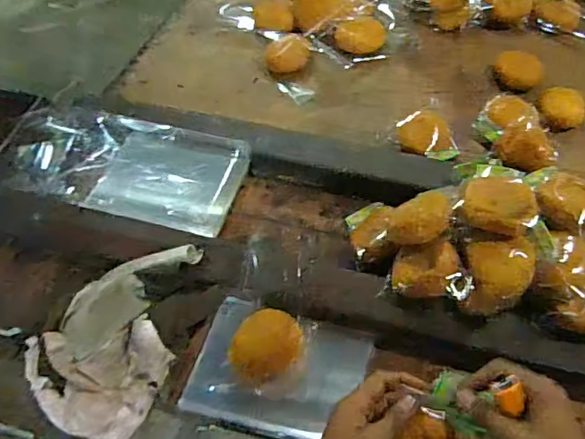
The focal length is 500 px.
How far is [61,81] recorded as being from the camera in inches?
72.21

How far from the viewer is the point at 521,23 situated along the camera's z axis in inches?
32.82

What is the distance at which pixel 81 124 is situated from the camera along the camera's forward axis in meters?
0.73

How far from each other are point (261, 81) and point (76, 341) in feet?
1.48

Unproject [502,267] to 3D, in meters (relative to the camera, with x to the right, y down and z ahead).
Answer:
(0.225, 0.053, 0.520)

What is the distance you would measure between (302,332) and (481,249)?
0.741 feet

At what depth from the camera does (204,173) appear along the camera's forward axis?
70.7 cm

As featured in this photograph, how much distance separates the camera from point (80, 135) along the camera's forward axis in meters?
0.73

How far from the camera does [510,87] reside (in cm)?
78.7

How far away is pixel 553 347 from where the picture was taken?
0.54 meters

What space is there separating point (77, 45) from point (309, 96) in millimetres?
1351

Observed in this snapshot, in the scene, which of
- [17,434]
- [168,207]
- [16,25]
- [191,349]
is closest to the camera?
[191,349]

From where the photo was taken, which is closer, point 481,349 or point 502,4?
point 481,349

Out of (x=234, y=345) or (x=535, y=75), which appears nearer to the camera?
(x=234, y=345)

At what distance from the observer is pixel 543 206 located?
0.54 metres

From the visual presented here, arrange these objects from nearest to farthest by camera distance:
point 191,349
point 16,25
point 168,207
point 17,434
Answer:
point 191,349
point 168,207
point 17,434
point 16,25

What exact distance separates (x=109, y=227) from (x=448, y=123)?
0.52 m

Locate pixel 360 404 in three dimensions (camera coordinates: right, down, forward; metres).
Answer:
(0.060, 0.153, 0.440)

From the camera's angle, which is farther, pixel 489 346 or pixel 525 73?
pixel 525 73

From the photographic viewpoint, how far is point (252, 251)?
62.4 cm

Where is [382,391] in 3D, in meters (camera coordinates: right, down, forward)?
(0.080, 0.146, 0.448)

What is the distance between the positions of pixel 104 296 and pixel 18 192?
20.9cm

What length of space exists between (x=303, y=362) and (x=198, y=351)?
0.12 metres
